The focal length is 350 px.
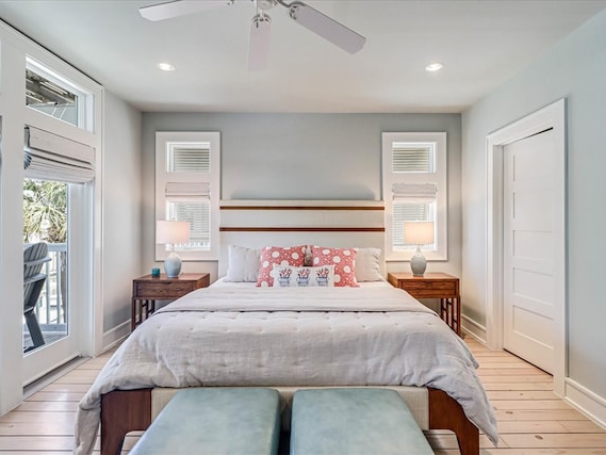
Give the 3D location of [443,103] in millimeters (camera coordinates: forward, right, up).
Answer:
(3885, 1574, 1381)

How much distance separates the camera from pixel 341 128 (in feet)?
13.9

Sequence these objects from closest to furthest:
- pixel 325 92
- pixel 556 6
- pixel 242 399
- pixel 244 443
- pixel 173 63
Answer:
pixel 244 443 → pixel 242 399 → pixel 556 6 → pixel 173 63 → pixel 325 92

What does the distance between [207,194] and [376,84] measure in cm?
228

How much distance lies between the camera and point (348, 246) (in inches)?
162

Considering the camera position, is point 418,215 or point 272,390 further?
point 418,215

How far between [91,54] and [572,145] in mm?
3697

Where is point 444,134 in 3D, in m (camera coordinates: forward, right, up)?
(4.22, 1.72, 1.13)

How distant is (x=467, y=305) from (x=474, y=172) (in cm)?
155

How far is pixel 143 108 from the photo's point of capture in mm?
4139

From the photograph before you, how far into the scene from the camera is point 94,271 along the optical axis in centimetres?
338

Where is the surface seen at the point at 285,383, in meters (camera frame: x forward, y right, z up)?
(1.97, -0.09, -0.87)

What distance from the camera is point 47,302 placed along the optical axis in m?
3.04

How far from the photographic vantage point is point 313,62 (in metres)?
2.91

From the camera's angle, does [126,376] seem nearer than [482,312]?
Yes

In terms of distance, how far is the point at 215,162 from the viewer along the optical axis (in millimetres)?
4267

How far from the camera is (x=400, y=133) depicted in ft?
13.8

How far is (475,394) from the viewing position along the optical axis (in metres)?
1.82

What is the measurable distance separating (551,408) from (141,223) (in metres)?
4.33

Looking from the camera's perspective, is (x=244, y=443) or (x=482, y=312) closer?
(x=244, y=443)

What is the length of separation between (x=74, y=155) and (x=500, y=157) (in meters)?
3.98

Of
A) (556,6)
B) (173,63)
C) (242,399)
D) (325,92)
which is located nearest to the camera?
(242,399)

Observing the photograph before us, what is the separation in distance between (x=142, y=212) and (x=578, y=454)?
446 cm
